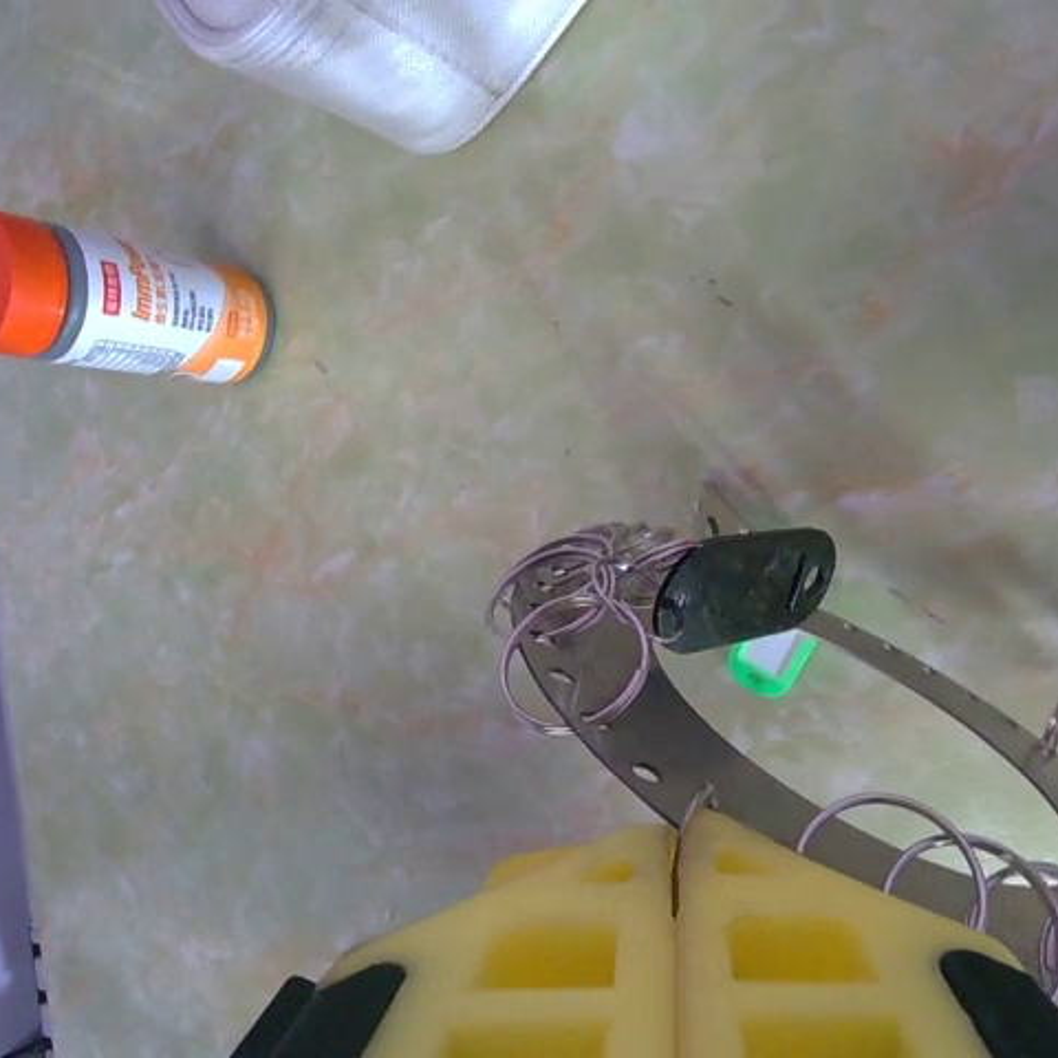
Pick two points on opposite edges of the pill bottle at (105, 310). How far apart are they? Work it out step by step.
Physical size ≈ 4.9 cm
Opposite edges: (98, 366), (116, 240)
Apparent size = √((116 − 98)² + (366 − 240)²) = 127 px
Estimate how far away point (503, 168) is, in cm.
32.6
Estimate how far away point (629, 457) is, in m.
0.306
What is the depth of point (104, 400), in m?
0.454
